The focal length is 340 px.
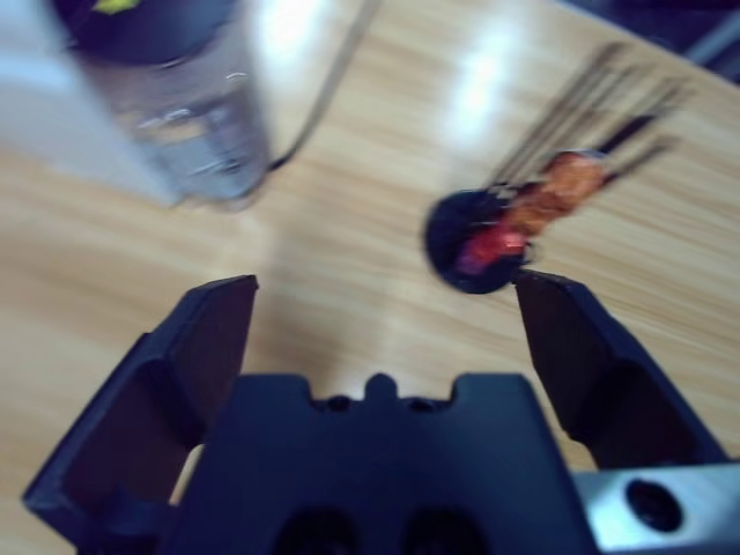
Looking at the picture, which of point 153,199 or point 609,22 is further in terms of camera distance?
point 609,22

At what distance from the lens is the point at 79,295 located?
0.955 feet

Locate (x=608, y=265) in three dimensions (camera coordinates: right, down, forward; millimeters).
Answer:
(246, -31, 368)

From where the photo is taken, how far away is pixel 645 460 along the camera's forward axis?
2.62 inches

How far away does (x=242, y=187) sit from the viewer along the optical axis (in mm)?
300

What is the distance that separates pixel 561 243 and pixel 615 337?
32.9 centimetres

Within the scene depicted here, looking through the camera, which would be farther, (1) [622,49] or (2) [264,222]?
(1) [622,49]

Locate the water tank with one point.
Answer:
(186,110)

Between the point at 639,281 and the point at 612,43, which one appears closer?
the point at 639,281

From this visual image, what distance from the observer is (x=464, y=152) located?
1.219ft

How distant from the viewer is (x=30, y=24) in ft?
0.480

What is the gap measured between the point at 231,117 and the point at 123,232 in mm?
166

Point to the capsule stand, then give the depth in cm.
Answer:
(491, 237), 26.0 cm

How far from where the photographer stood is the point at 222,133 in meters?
0.233

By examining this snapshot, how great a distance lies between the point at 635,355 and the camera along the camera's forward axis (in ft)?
0.231

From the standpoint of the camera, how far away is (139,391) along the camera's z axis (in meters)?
0.067

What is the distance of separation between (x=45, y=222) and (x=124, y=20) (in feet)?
0.750

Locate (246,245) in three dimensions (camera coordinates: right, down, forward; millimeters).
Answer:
(-123, -45, 320)

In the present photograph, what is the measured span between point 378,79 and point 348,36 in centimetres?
6.2
